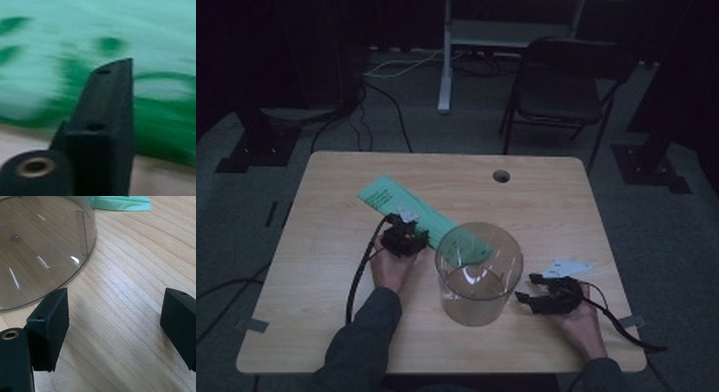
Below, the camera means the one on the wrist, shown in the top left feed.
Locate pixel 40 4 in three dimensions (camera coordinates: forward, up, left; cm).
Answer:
(15.0, 3.1, 1.9)

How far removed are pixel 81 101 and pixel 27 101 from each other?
1.97 inches

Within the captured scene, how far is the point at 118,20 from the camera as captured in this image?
14.3cm

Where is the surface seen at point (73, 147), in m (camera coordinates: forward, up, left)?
(0.075, -0.008, 0.004)

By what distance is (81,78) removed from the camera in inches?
5.28

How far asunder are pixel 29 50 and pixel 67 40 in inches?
0.48

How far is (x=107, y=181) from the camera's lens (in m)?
0.076

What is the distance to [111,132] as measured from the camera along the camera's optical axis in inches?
2.93

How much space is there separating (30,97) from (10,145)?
0.016 metres

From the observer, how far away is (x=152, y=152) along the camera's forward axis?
0.395 feet

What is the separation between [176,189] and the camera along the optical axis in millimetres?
115

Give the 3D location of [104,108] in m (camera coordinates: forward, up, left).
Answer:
(0.081, -0.002, -0.002)

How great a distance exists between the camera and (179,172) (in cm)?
11.7

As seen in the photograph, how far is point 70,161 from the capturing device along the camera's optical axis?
2.95 inches

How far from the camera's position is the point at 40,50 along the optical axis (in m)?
0.141
